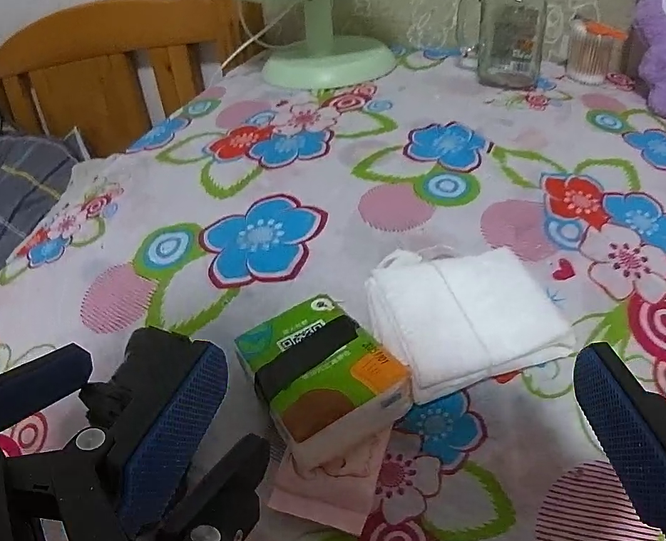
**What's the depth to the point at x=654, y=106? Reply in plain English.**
The camera's distance to the point at x=654, y=106 comes out to 37.3 cm.

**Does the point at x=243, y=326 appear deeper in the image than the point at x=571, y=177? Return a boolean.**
false

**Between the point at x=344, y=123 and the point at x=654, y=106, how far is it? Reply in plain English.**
Going straight from the point at x=654, y=106 to the point at x=344, y=123 covers 35.3 cm.

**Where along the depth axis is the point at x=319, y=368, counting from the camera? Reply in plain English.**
The distance from the camera to the point at x=319, y=368 is 17.5 cm.

